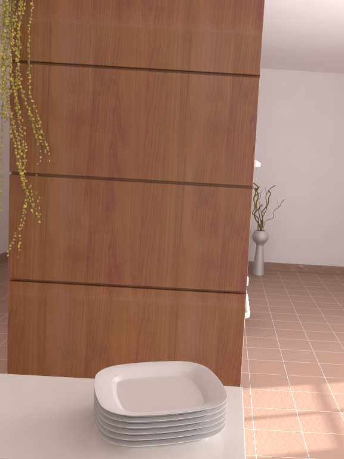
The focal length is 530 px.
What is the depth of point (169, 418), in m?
0.950
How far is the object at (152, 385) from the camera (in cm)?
95.7
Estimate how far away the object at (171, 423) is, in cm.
96.1
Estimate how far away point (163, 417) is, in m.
0.949
